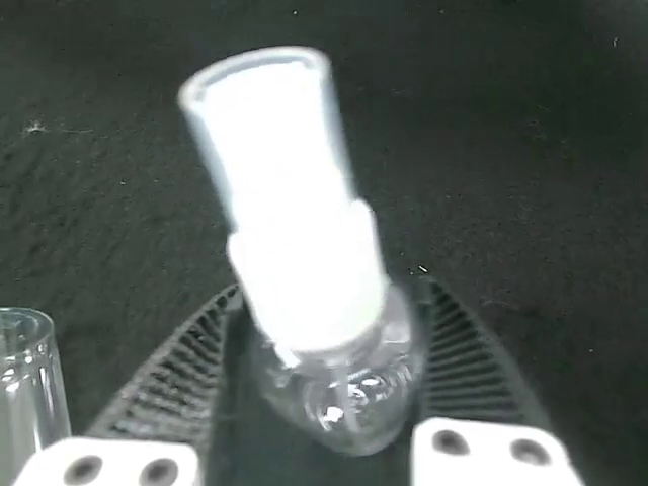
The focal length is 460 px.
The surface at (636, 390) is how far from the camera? ~6.8 inches
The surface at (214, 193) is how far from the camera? ~9.3 inches
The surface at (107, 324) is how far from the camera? ~8.1 inches
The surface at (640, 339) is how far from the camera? ~7.1 inches
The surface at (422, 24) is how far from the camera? ~11.1 inches
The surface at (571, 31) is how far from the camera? ~10.4 inches
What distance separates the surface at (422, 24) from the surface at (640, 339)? ~8.2 inches
